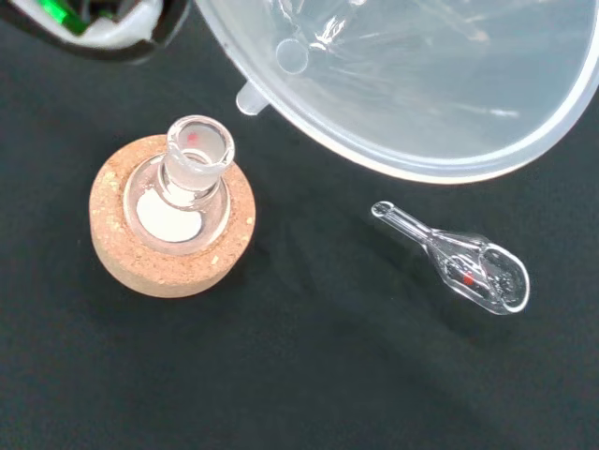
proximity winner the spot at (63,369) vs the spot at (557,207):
the spot at (63,369)
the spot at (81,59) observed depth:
0.318 meters
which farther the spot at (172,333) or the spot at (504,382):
the spot at (504,382)
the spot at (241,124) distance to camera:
0.337 meters
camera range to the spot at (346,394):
0.304 meters
